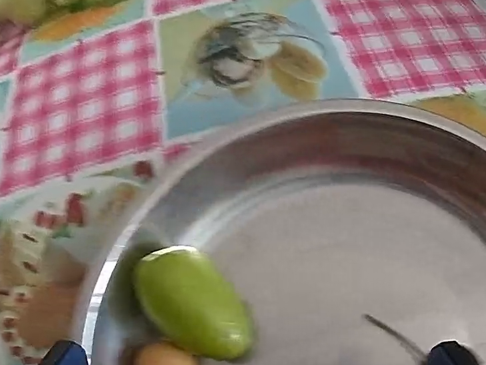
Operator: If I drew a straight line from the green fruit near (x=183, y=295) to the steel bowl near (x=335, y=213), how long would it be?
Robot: Looks like 8.4 centimeters.
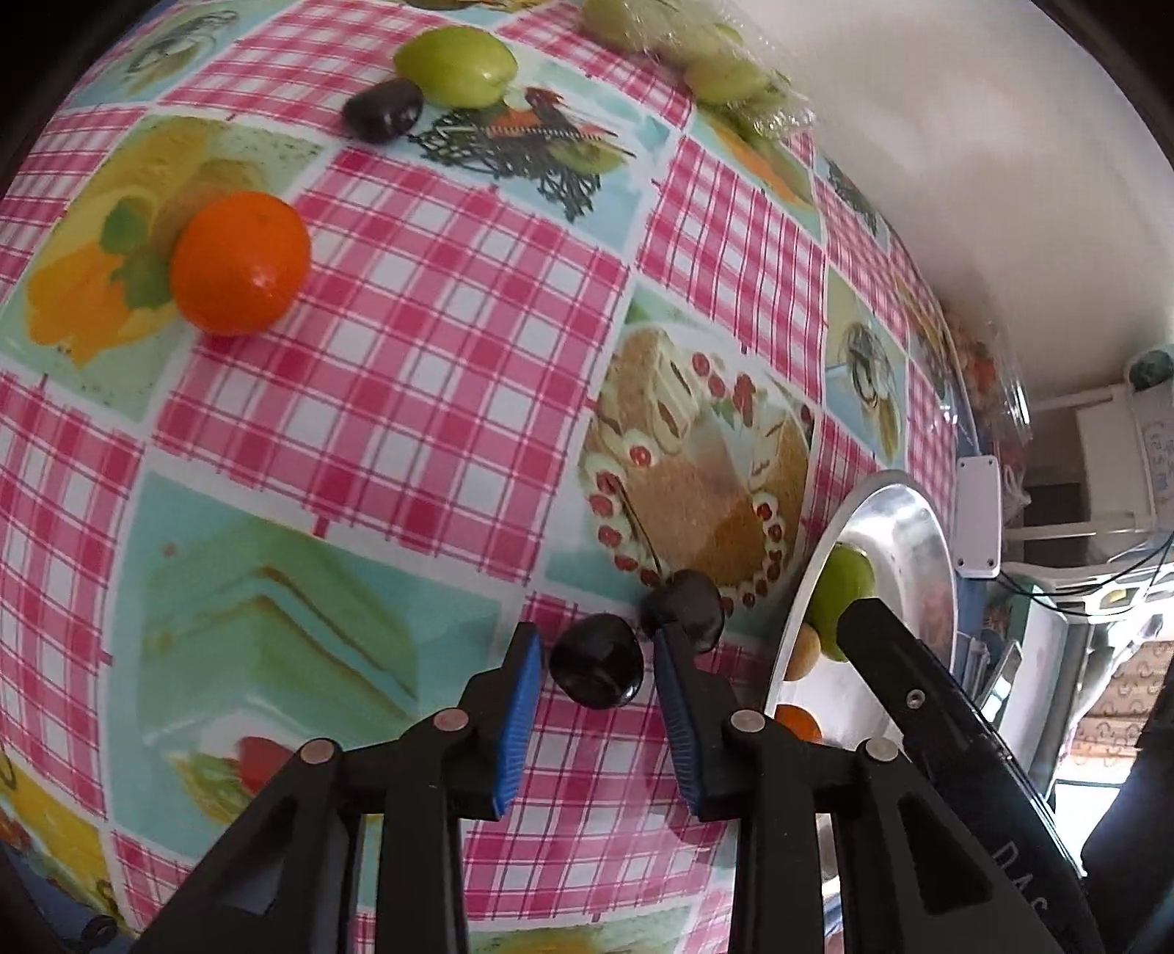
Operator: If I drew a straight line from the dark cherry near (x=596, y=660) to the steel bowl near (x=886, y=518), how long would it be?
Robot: Looks like 19.6 centimeters.
